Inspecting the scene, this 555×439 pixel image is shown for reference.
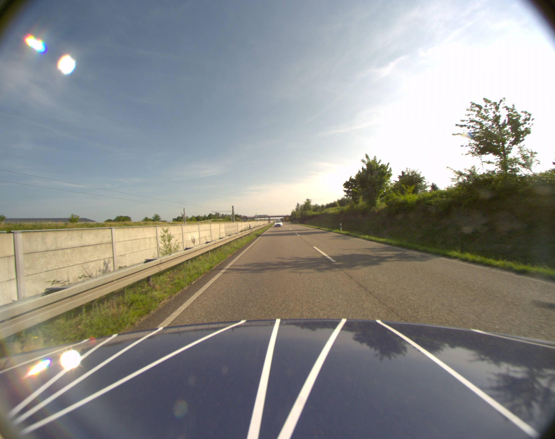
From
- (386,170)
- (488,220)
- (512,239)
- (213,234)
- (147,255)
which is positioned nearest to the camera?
(512,239)

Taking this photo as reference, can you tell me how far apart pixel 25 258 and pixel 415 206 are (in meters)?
23.9

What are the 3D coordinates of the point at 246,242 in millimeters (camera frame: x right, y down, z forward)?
(-2347, 1526, 14066)

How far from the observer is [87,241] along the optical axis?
12.0 m

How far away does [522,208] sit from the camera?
28.8ft

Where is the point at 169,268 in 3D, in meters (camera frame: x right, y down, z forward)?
(-2.84, 1.21, 5.08)

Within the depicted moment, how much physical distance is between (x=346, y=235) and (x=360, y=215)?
11306mm

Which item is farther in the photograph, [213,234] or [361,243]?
[213,234]

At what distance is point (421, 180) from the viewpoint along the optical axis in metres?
35.0

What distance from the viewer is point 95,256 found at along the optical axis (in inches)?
489

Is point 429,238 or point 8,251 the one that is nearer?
point 8,251

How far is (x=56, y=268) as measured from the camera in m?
10.2

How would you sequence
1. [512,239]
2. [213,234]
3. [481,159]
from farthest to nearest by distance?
1. [213,234]
2. [481,159]
3. [512,239]

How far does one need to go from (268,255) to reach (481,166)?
12.6m

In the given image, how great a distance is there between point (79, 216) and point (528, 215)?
256 feet

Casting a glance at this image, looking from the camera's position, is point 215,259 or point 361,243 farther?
point 361,243

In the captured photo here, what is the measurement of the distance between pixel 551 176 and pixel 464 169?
3.40 m

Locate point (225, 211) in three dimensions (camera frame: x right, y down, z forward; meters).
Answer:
(-13.77, -2.76, 50.61)

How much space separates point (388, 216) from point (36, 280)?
25.0m

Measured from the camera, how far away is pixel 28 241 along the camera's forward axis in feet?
30.1

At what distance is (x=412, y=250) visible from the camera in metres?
8.78

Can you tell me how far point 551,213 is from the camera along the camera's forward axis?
7804 millimetres

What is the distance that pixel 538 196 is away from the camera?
8459 mm
